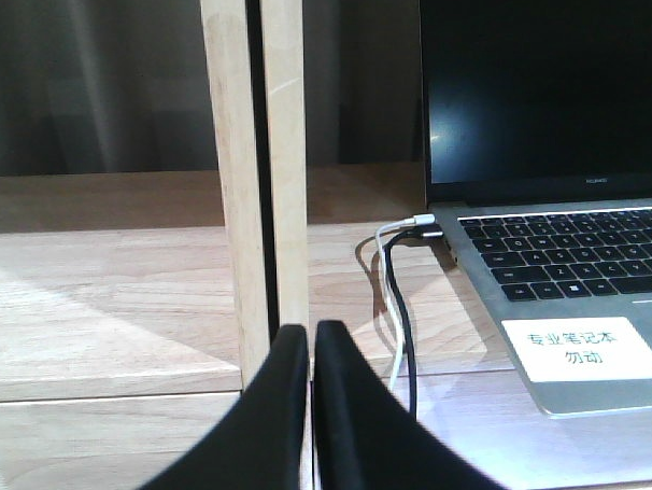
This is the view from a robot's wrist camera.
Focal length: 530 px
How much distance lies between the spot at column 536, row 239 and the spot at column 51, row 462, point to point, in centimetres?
38 cm.
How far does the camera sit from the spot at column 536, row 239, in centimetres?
43 cm.
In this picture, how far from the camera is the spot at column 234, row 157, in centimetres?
25 cm.
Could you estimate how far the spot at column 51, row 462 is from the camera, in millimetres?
352 mm.
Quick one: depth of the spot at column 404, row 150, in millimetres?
657 mm.
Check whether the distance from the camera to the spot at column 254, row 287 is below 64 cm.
Yep.
